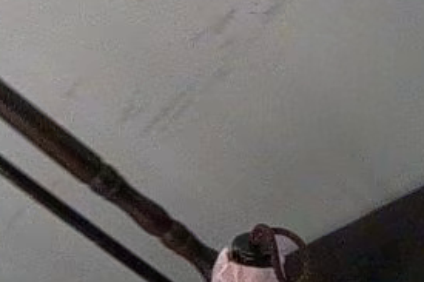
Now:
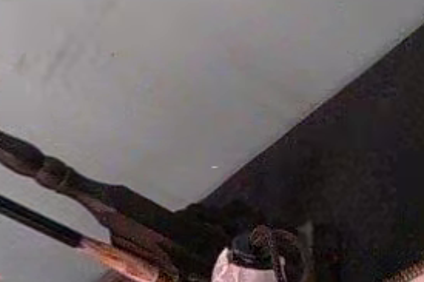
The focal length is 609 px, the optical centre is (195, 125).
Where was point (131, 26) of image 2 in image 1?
[238, 97]
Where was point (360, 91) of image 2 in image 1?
out of view
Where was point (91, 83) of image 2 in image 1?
[188, 141]
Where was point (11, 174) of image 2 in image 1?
[92, 210]
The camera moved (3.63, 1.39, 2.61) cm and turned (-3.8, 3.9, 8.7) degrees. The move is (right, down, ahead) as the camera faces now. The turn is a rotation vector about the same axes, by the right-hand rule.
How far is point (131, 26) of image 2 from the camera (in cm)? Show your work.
Same point in image 1: (238, 97)
Lens distortion: small
Without the rotation = (238, 97) rotated by (3.8, -3.9, -8.7) degrees = (189, 54)
Shift in x = 189 - 131 = 58 px
Pixels from centre = 189 - 195 = -6 px
Depth = (focal length × move right - pixels from centre × move ahead) / shift = (609 × 3.63 - (-6) × 2.61) / 58 = (2210.67 - (-15.66)) / 58 = 2226.33 / 58 = 38.4 cm
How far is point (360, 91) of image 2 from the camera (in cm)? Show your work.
Same point in image 1: out of view, so can't triangulate
Estimated depth ≈ 38.3 cm
